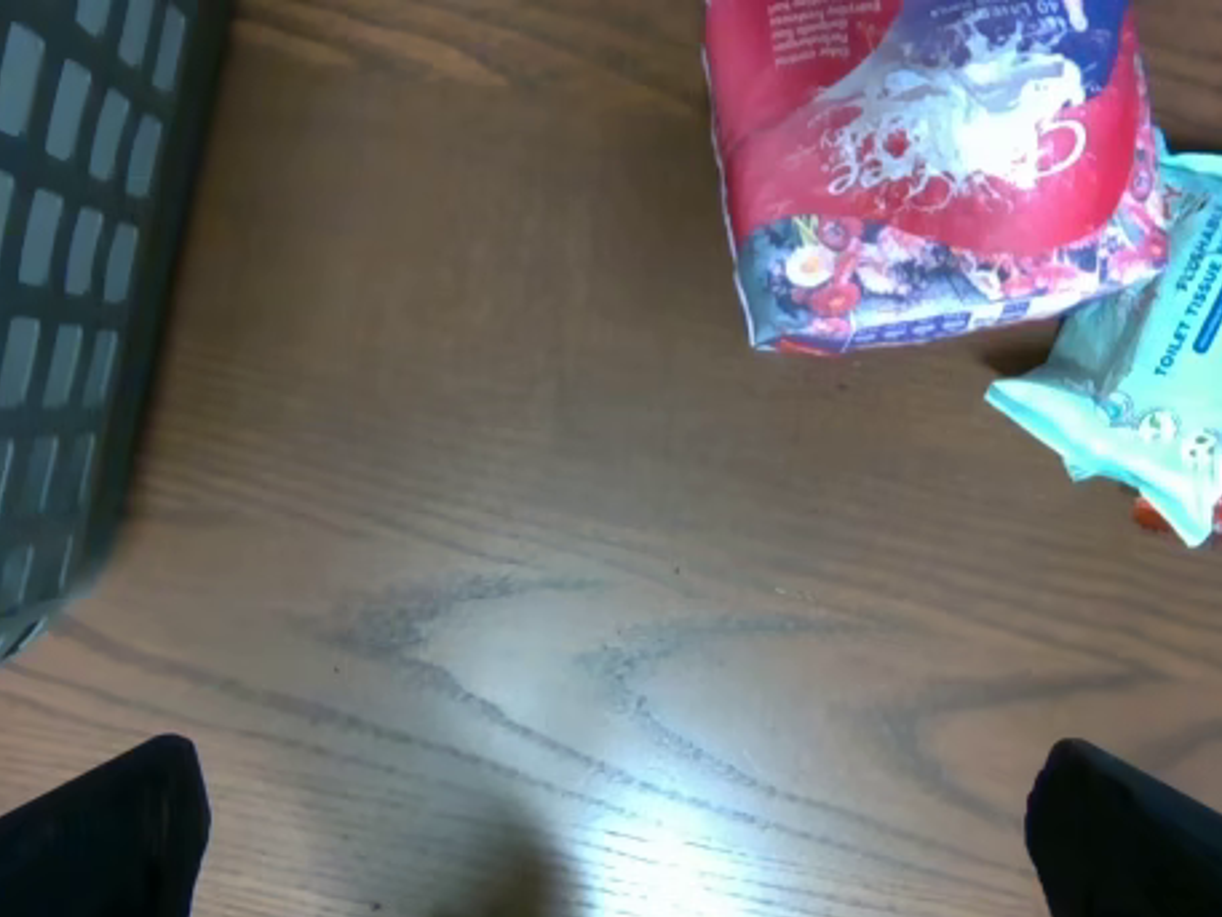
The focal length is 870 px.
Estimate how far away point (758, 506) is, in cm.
33.4
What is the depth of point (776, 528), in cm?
33.4
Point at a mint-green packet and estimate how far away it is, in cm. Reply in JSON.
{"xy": [1135, 399], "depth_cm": 27.9}
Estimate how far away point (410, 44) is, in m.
0.331
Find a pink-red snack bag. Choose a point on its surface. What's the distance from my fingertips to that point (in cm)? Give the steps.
Where the fingertips would meet: at (602, 789), depth ≈ 9.5 cm
Pink-red snack bag: at (939, 145), depth ≈ 26.2 cm
Forward = object depth - fingertip depth = 26.2 - 9.5 = 16.7 cm
Right of the fingertips ≈ 10.0 cm
Down from the fingertips ≈ -13.6 cm
Total distance = √(forward² + right² + down²) = √(16.7² + 10.0² + (-13.6)²) = 23.7 cm
